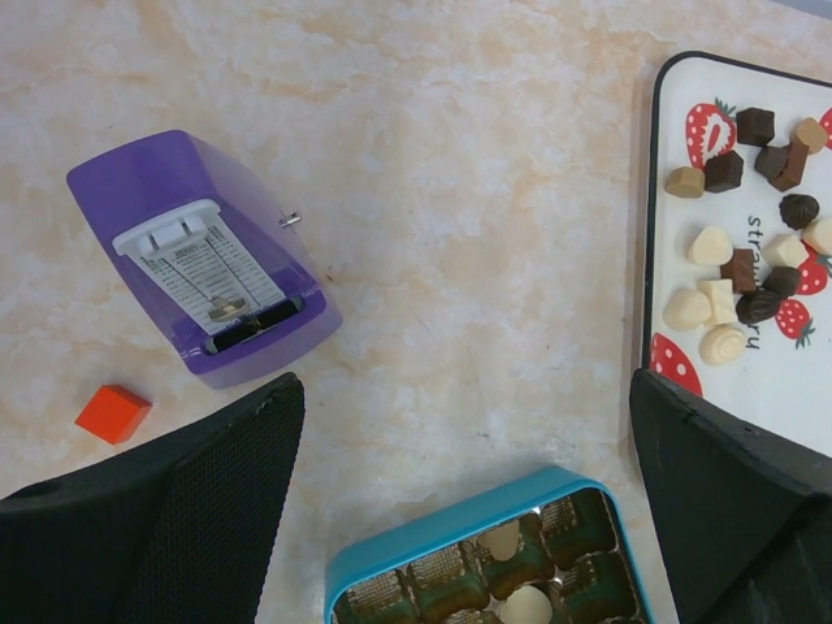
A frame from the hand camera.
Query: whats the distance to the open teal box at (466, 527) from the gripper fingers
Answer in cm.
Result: 20.9 centimetres
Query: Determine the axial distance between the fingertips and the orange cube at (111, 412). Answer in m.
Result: 0.078 metres
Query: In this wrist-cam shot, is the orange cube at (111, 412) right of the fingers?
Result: no
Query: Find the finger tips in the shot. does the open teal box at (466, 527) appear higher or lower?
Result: lower
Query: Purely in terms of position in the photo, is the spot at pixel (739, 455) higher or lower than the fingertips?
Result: lower
